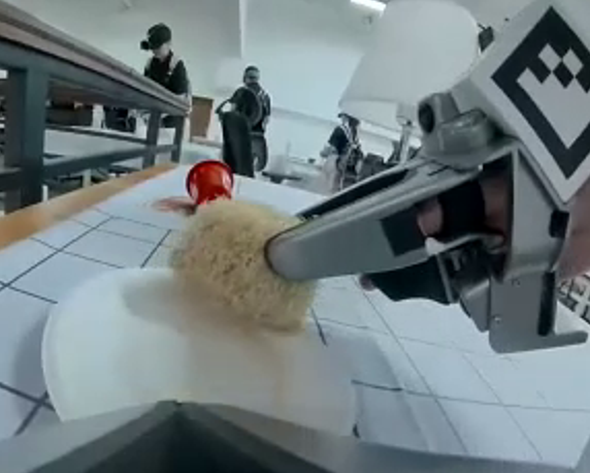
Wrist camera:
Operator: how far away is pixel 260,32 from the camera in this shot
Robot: 4.41 m
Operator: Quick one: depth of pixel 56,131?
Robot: 1.40 m
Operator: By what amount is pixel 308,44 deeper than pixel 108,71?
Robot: 4.09 m
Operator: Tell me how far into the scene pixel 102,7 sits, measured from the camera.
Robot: 3.62 m
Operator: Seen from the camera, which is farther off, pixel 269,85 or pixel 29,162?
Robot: pixel 269,85
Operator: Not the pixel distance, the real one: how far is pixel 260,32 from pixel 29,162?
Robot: 5.04 m
